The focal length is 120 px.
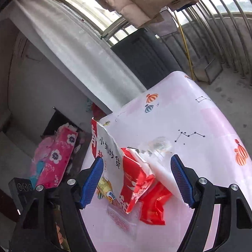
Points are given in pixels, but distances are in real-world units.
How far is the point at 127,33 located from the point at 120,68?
738 millimetres

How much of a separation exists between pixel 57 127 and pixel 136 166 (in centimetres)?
263.3

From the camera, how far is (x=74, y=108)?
2043 mm

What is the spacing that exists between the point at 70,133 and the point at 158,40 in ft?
7.001

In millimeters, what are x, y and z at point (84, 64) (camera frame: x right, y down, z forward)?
(-334, -478, 809)

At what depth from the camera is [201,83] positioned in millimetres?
1007

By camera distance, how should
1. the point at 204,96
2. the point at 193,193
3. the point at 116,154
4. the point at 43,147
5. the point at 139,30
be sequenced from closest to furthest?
1. the point at 193,193
2. the point at 116,154
3. the point at 204,96
4. the point at 139,30
5. the point at 43,147

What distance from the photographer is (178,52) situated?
117.3 cm

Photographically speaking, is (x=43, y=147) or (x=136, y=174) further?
(x=43, y=147)

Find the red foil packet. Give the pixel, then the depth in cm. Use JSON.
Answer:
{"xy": [155, 205], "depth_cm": 17.0}

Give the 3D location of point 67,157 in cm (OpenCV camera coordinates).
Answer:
(-107.8, 56.5, 195.9)

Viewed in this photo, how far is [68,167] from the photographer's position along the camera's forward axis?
197.8cm

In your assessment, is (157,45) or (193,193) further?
(157,45)

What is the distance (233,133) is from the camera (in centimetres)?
16.4

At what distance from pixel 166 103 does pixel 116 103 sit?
626 millimetres

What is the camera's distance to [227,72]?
78.8 cm

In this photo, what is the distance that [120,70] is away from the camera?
0.886 metres

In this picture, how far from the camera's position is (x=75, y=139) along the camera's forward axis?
2.226 metres
